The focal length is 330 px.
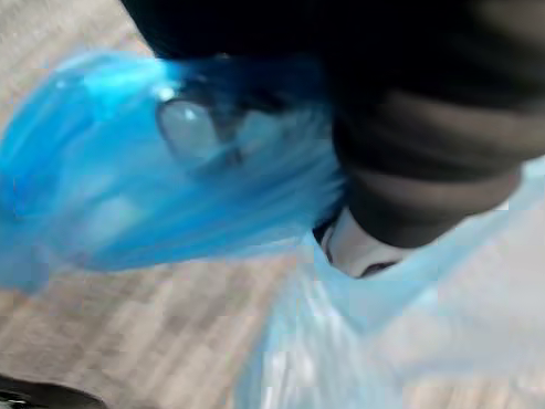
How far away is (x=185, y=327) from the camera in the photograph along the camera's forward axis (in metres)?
0.542

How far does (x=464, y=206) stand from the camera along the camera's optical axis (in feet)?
0.196

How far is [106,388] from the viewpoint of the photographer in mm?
493

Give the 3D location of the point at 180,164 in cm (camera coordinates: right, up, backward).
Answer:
(-1.8, 0.8, -7.2)

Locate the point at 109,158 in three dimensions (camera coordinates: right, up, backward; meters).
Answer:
(-0.035, 0.010, -0.078)

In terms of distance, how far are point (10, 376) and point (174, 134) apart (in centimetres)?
56.8

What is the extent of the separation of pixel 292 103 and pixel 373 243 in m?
0.038

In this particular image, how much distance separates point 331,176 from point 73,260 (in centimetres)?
6.9

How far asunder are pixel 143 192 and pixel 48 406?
0.539m

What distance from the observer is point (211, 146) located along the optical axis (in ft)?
0.222

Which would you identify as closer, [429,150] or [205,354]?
[429,150]

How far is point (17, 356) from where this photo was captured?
0.470 meters

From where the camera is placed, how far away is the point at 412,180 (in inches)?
2.33

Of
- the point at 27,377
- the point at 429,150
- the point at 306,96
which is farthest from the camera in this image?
the point at 27,377

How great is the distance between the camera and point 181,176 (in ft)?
0.240

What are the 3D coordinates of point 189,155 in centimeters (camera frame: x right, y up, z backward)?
(-1.6, 1.0, -7.0)

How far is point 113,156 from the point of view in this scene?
0.252ft

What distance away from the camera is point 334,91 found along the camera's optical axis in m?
0.062

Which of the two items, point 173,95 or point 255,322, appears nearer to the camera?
point 173,95

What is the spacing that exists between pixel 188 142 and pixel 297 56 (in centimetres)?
3.0

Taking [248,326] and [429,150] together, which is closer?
[429,150]

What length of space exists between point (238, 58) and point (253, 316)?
1.824 ft

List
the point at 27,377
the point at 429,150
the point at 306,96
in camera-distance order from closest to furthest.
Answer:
the point at 429,150 → the point at 306,96 → the point at 27,377
